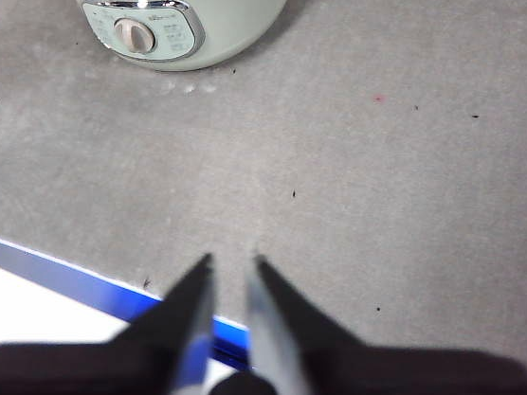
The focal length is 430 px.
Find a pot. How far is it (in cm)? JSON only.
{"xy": [229, 10], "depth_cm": 41.1}
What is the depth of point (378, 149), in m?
0.409
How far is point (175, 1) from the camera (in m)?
0.385
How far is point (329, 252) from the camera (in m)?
0.377
